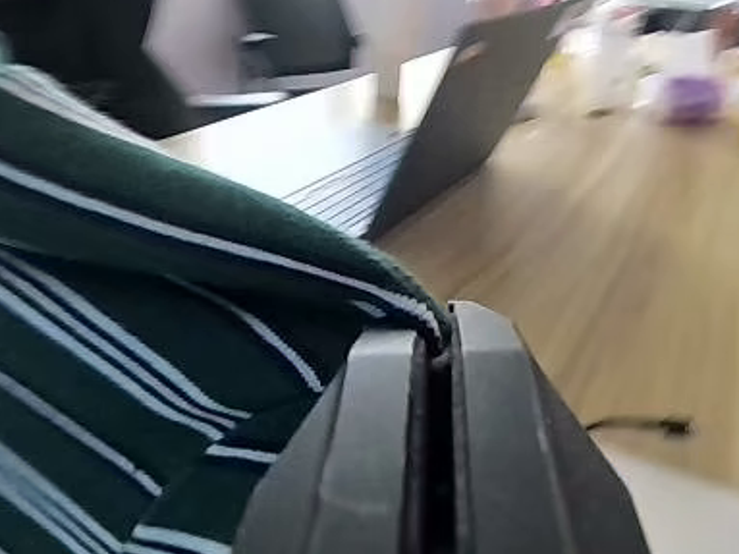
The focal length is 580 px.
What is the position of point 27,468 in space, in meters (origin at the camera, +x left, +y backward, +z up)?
(0.076, -0.137, -0.043)

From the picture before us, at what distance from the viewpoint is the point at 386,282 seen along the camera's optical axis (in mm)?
96

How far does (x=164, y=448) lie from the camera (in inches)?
5.14

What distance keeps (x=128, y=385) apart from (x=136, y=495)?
0.028 metres

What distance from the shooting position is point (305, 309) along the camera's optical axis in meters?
0.106

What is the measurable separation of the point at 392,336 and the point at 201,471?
0.069 m

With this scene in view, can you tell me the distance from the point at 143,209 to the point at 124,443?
57 millimetres

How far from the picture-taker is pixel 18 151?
10.7 cm

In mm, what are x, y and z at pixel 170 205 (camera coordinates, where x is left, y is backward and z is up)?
(34, -104, 12)

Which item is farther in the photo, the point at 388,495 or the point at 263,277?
the point at 263,277

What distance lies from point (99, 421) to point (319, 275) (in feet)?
0.218

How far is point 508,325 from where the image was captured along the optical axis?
0.085 metres

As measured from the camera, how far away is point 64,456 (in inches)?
5.31

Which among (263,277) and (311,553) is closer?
(311,553)

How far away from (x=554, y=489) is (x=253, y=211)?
2.71 inches

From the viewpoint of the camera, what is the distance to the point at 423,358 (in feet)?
0.265

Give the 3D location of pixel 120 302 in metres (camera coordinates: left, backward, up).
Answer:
(0.048, -0.119, -0.005)

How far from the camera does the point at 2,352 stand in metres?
0.130

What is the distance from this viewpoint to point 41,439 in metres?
0.135

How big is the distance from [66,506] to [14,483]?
0.013 m
